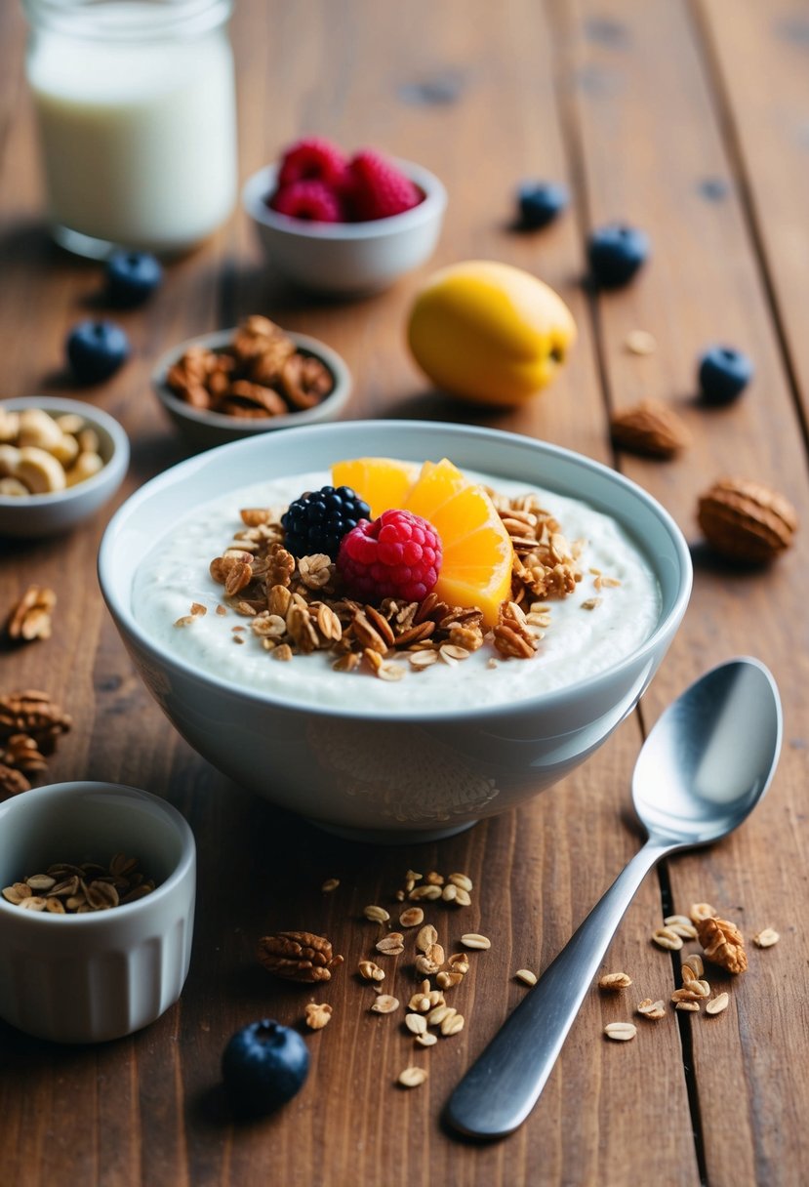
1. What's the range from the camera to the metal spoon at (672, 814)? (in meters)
0.518 meters
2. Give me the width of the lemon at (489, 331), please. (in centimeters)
5.3 centimeters
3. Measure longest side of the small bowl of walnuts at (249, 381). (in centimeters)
6.3 centimeters
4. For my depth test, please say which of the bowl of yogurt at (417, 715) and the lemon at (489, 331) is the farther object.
the lemon
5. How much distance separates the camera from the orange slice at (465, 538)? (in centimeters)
50.5 centimeters
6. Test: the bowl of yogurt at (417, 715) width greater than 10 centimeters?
yes
